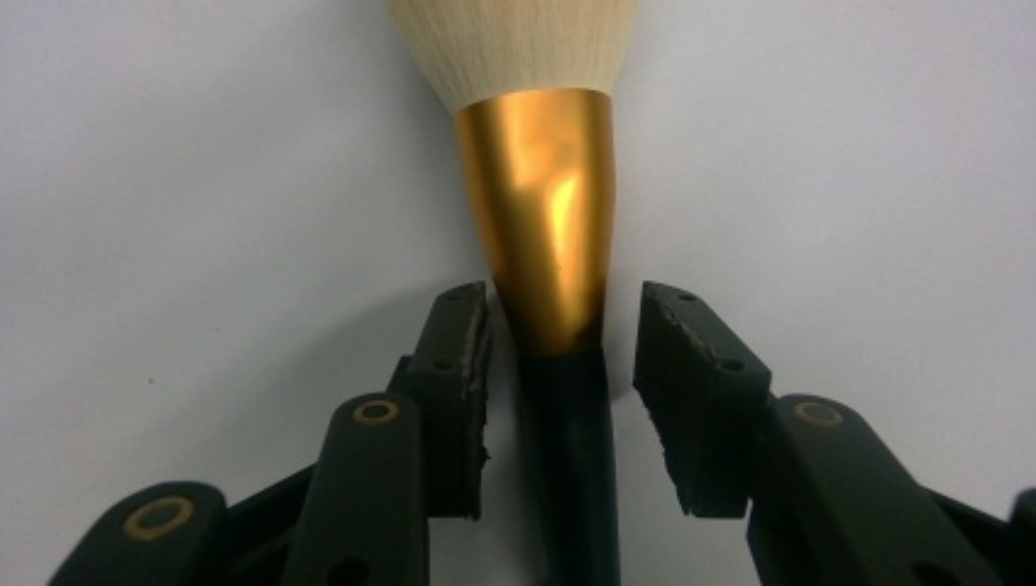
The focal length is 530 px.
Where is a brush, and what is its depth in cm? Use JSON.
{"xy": [519, 57], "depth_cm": 7.4}
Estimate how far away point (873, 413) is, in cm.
12.0
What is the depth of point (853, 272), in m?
0.119
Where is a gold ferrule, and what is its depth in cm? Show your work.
Pixel: (533, 135)
Edges: (531, 90), (548, 356)
Apparent size = sqrt((548 - 531)**2 + (356 - 90)**2) = 267 px
Actual size ~ 4.0 cm
Distance = focal length * actual size / apparent size = 530 * 4.0 / 267 = 7.9 cm
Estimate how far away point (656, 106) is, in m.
0.116
